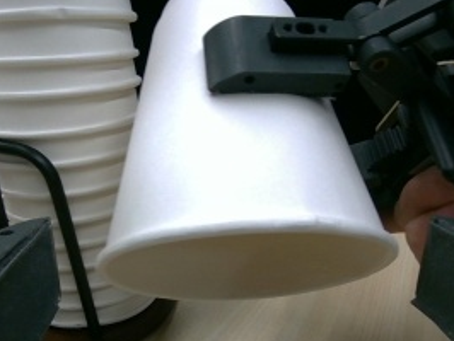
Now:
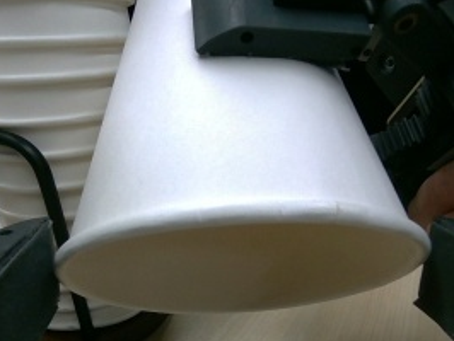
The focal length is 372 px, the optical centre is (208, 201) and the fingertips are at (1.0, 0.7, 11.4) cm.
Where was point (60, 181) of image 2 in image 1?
[69, 188]
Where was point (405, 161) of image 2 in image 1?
[389, 166]
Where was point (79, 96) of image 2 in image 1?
[88, 109]
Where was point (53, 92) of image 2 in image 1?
[64, 106]
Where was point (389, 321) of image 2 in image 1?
[379, 316]
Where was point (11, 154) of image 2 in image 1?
[23, 163]
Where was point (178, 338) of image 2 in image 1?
[179, 334]
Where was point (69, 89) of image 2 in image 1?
[78, 103]
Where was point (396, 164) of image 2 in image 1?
[383, 168]
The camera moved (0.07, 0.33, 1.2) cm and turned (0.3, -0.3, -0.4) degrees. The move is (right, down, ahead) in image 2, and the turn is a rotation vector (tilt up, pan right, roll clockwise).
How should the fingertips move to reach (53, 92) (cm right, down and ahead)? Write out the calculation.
In image 1: (64, 106)
Lens distortion: small
Corrected for the turn = (64, 106) rotated by (-0.3, 0.3, 0.4) degrees = (67, 107)
Shift in y = 107 - 92 = 15 px
Pixels from centre = 107 - 201 = -94 px
Depth = (focal length · move down - pixels from centre · move ahead) / shift = (372 · 0.33 - (-94) · 1.2) / 15 = (122.76 - (-112.8)) / 15 = 235.56 / 15 = 15.7 cm
Right of the camera = (x - centre x) · depth / focal length = (53 - 208) · 15.7 / 372 = -6.5 cm
Down from the camera = (y - centre y) · depth / focal length = (92 - 201) · 15.7 / 372 = -4.6 cm
From the fingertips = (right, down, depth) - fingertips = (-6.5, -4.6, 15.7) - (1.0, 0.7, 11.4) = (-7.5, -5.3, 4.3) cm
Is that point where the fingertips would close? no
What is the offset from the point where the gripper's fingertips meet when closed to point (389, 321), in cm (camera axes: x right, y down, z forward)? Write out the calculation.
In image 1: (379, 316)
Lens distortion: small
Corrected for the turn = (379, 316) rotated by (-0.3, 0.3, 0.4) degrees = (381, 320)
Shift in x = 381 - 389 = -8 px, too small to triangulate
Estimated depth ≈ 22.2 cm
Right of the camera = (x - centre x) · depth / focal length = (389 - 208) · 22.2 / 372 = 10.8 cm
Down from the camera = (y - centre y) · depth / focal length = (321 - 201) · 22.2 / 372 = 7.2 cm
From the fingertips = (right, down, depth) - fingertips = (10.8, 7.2, 22.2) - (1.0, 0.7, 11.4) = (9.8, 6.5, 10.8) cm
Is that point where the fingertips would close? no
